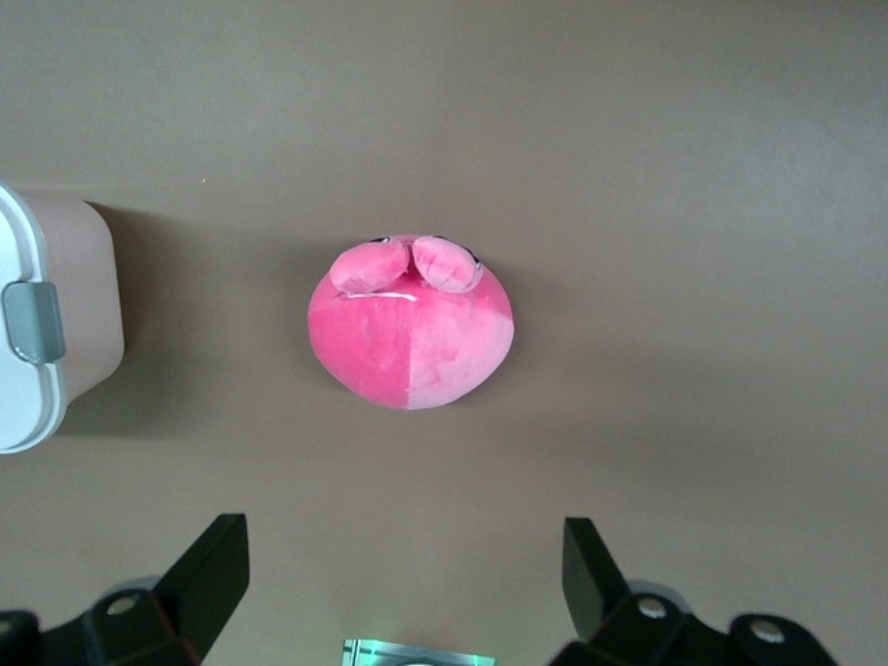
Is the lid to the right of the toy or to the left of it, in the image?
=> left
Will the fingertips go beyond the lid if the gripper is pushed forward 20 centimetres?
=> No.
